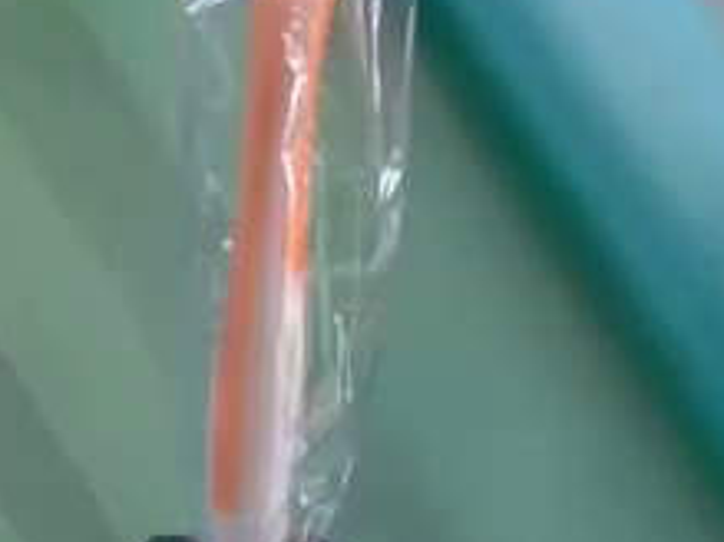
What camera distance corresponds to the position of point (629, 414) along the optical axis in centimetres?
25.0

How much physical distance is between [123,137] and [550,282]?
0.099 m

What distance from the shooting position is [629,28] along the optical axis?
0.726ft

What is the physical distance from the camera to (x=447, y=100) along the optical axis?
9.85 inches

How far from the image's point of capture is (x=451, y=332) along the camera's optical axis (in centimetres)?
23.8

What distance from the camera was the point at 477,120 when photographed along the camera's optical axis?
0.250 m

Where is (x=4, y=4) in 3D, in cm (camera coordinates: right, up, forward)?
(-7.4, 5.6, 21.9)

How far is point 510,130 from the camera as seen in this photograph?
9.83 inches

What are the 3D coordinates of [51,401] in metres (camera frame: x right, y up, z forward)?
(-0.060, -0.025, 0.199)

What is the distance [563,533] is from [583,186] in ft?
0.244

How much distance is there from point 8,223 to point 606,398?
13.5cm

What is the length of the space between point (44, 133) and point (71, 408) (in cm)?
5.7

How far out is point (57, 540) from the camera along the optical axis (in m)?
0.192

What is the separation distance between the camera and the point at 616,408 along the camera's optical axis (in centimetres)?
24.9
